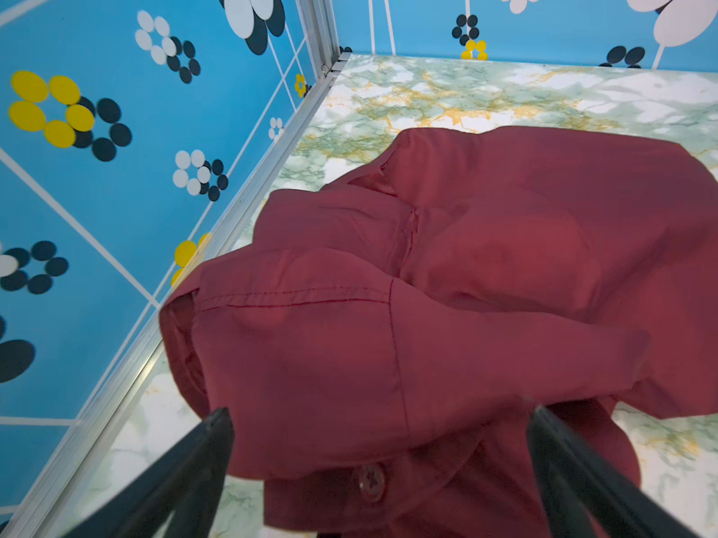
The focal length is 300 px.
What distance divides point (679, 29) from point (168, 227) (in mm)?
636

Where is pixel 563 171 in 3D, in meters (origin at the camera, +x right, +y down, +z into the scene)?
(0.153, -0.068, 0.211)

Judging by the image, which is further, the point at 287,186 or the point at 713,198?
the point at 287,186

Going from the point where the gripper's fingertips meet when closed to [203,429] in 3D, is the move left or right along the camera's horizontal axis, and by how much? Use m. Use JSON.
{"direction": "left", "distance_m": 0.048}

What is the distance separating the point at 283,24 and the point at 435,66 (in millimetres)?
217

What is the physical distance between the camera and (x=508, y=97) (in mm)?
352

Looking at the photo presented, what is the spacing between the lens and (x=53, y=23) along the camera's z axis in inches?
8.14

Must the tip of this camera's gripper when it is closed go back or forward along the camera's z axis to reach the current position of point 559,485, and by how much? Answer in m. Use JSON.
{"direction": "back", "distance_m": 0.017}

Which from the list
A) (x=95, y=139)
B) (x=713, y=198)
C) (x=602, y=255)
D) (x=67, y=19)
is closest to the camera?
(x=602, y=255)

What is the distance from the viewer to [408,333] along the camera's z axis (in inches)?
4.67

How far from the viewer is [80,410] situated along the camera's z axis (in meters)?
0.288

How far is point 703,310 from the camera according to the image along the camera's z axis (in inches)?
6.75

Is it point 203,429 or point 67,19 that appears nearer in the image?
point 203,429

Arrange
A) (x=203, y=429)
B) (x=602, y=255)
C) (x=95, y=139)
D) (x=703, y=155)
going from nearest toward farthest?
(x=203, y=429)
(x=602, y=255)
(x=95, y=139)
(x=703, y=155)

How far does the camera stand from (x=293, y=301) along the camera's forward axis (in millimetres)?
140

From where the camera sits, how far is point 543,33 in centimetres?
38.1

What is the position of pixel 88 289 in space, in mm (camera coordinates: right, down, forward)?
(-227, 15, 269)

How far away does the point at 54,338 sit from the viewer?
256 mm

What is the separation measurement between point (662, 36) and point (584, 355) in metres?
0.483

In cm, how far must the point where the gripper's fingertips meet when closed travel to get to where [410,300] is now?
4.8

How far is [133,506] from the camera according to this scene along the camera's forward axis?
0.066 m

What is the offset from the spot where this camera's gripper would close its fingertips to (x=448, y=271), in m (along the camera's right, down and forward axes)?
(0.048, -0.045, 0.076)

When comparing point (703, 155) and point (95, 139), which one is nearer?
point (95, 139)

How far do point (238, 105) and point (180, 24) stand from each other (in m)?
0.092

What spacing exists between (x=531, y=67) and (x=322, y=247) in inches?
16.28

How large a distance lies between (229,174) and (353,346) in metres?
0.334

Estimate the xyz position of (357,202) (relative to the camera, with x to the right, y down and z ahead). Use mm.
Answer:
(0, -44, 208)
